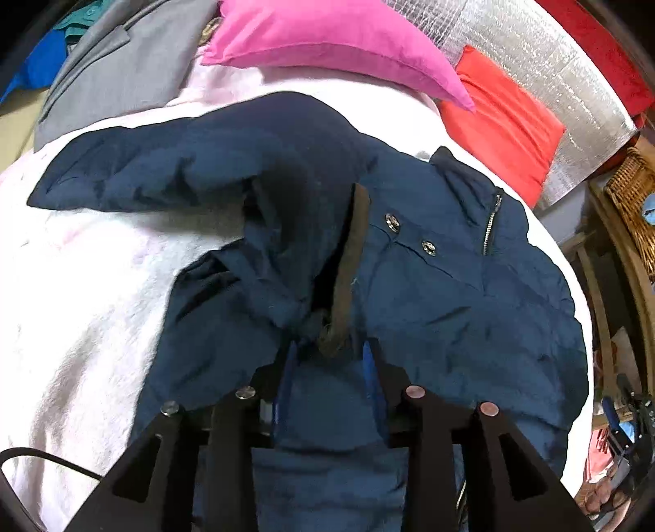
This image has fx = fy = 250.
- Quick one: how much further out is pixel (376, 165) than pixel (196, 150) (centimetres)? Answer in JSON.
- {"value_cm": 13.6}
- So how far away from us is pixel (407, 324) in this picture (centimetres)? Answer in JSON.
- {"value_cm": 16.4}
- Checking: how far is pixel (443, 152) from my camera right now (centimetres)? Answer in JSON.
- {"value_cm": 27.7}
